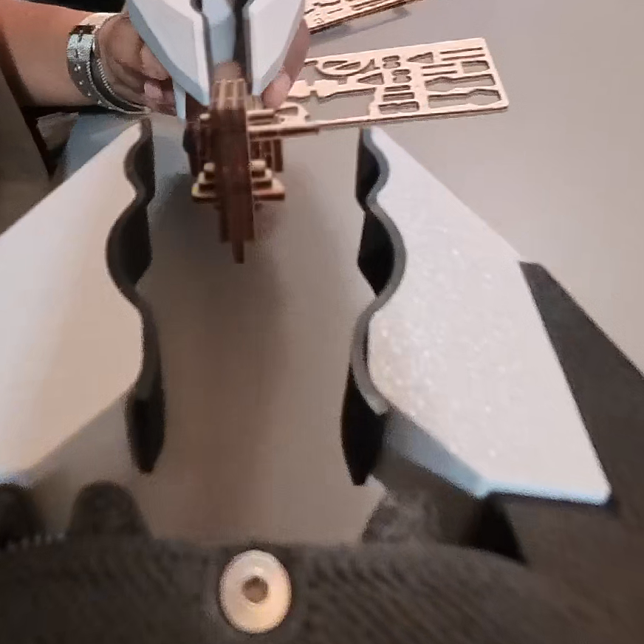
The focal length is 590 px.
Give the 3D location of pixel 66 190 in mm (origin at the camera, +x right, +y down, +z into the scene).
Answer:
(-46, -24, 99)

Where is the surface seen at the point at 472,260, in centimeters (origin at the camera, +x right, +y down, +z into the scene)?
(2.2, -1.1, 9.5)

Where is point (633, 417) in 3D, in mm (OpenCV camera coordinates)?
(35, 9, 77)

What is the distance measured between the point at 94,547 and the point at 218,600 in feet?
0.04

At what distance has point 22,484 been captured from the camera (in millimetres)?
65

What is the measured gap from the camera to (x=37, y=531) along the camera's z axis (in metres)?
0.07

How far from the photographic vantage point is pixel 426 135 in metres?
0.33

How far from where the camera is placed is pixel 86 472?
7.0 centimetres

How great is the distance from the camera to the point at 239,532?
21.3cm

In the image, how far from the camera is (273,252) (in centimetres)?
29.0

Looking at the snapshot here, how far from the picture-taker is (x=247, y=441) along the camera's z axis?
0.23 m

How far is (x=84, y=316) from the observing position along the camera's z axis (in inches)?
3.15

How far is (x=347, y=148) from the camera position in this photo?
0.34 meters
